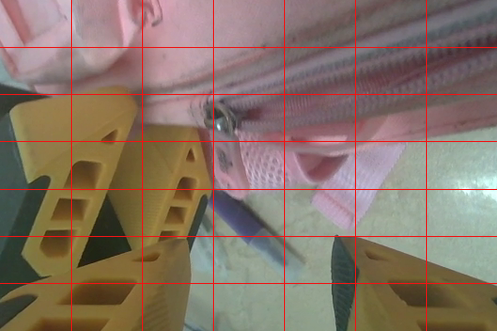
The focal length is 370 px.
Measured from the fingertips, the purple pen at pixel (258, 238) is 5.9 inches away.
